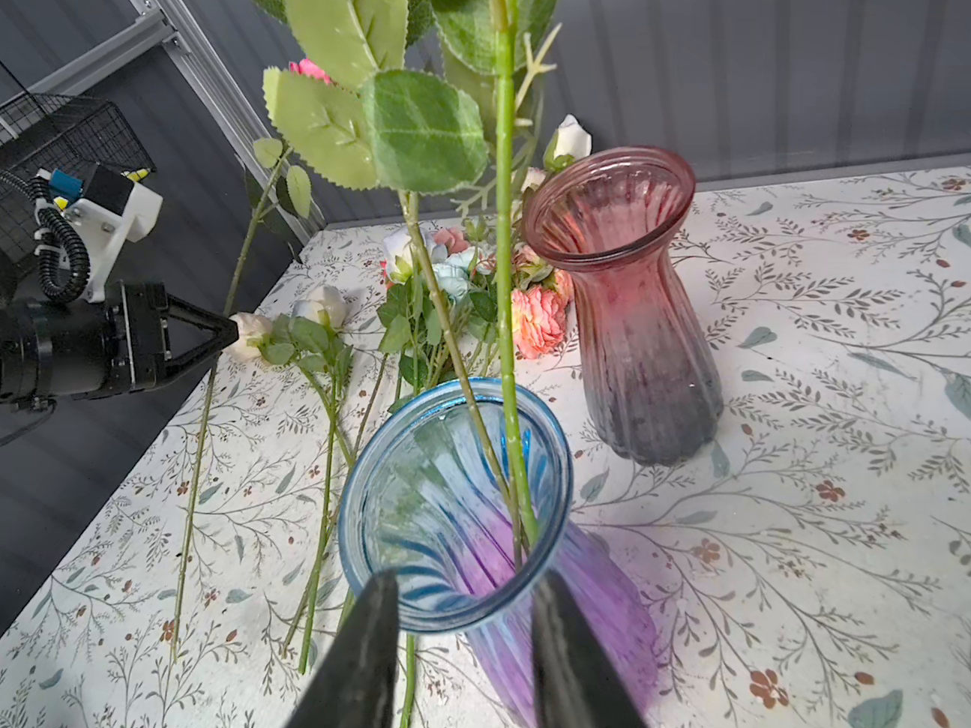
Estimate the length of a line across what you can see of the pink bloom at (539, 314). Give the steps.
Physical span ≈ 6.6 cm
Opposite edges: (538, 285), (541, 354)
Apparent span = √((541 − 538)² + (354 − 285)²) = 69 px
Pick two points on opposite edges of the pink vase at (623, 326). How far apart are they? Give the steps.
Physical span ≈ 21.8 cm
Opposite edges: (602, 152), (641, 462)
Apparent span = √((641 − 602)² + (462 − 152)²) = 312 px
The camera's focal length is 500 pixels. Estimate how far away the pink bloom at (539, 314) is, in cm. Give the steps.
Distance = focal length × physical span / apparent span = 500 × 6.6 / 69 = 47.8 cm
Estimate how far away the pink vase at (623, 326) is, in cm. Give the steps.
Distance = focal length × physical span / apparent span = 500 × 21.8 / 312 = 34.9 cm
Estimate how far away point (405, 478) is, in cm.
23.2
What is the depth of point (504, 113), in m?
0.146
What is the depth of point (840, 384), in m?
0.386
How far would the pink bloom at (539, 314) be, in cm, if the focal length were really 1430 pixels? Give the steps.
Distance = focal length × physical span / apparent span = 1430 × 6.6 / 69 = 136.8 cm
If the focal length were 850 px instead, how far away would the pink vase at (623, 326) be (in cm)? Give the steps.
Distance = focal length × physical span / apparent span = 850 × 21.8 / 312 = 59.4 cm
